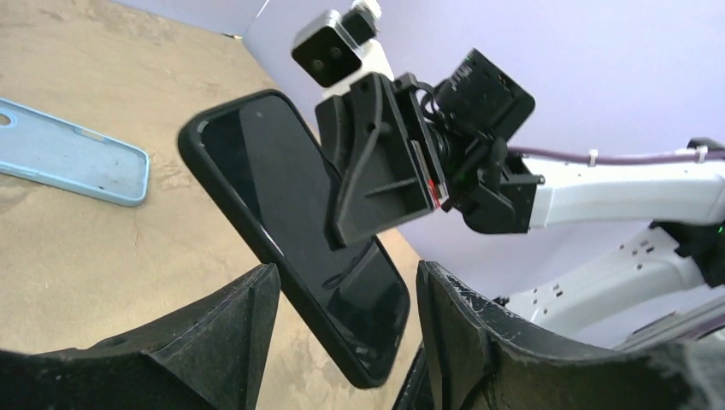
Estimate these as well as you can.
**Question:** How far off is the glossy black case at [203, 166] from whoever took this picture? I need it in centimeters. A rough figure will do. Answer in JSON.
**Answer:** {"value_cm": 14}

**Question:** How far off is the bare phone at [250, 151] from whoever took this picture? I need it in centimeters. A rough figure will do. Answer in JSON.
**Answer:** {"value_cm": 16}

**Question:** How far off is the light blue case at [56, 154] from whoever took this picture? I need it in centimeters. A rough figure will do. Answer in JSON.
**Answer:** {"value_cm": 33}

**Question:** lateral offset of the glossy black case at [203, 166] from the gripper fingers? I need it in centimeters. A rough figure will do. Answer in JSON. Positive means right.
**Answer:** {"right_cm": -5}

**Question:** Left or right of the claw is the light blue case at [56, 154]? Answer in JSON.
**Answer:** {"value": "left"}

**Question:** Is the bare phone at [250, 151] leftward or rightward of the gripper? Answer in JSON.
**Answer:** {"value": "left"}

